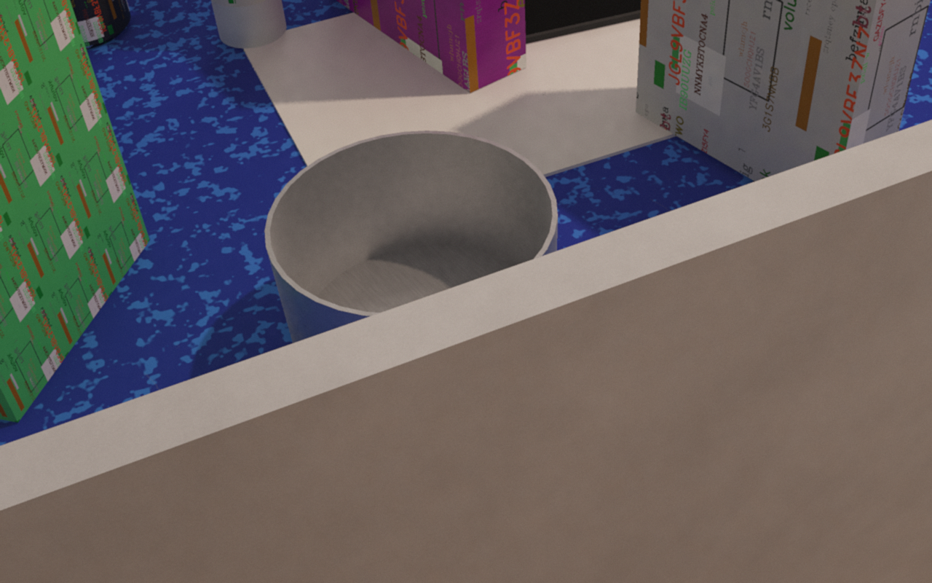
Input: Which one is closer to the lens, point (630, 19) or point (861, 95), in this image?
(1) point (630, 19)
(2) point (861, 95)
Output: 2
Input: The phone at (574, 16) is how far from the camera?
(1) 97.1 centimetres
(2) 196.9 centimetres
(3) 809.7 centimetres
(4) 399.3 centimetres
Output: 1
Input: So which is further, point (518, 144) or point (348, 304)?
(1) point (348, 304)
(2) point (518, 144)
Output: 2
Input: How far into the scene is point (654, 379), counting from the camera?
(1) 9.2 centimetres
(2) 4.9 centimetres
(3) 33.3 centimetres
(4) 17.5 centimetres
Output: 3
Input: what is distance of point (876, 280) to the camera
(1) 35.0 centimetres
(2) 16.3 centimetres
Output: 1
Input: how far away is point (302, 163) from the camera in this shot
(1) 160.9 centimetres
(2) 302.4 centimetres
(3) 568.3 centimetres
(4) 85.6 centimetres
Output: 4
